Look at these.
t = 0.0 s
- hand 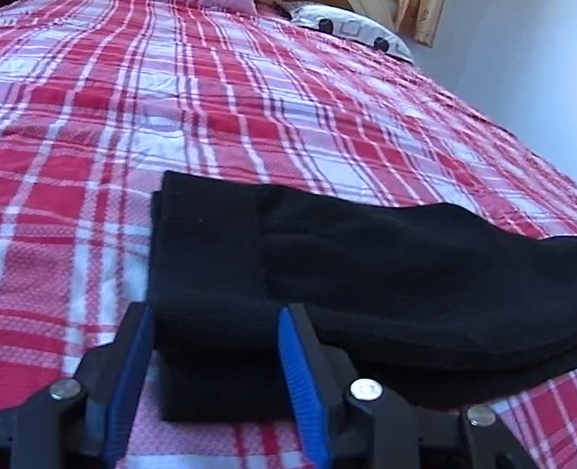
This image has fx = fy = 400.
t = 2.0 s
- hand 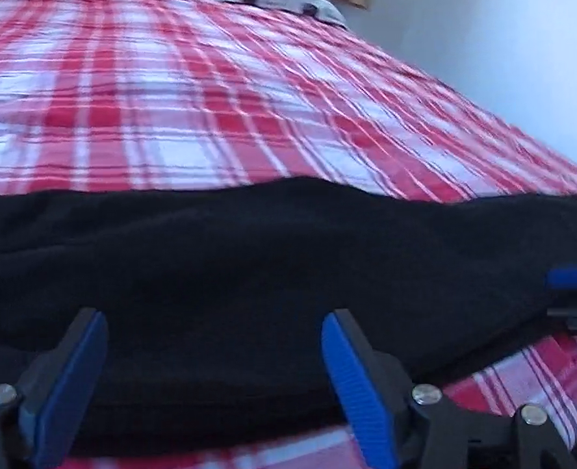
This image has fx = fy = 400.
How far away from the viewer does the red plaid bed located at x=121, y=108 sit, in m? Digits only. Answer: 0.35
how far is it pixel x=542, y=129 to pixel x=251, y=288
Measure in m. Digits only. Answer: 1.99
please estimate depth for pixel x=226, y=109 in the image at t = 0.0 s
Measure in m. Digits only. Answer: 0.40
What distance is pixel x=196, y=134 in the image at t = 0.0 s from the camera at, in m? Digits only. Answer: 0.33
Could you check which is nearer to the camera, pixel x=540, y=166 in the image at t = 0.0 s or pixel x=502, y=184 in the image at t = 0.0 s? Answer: pixel x=502, y=184 in the image at t = 0.0 s
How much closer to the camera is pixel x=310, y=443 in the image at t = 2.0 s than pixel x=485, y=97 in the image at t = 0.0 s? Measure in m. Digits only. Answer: 2.06
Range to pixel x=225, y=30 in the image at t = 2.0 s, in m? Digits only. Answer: 0.83
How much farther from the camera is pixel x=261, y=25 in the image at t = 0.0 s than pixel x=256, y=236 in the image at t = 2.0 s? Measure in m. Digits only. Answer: 0.88
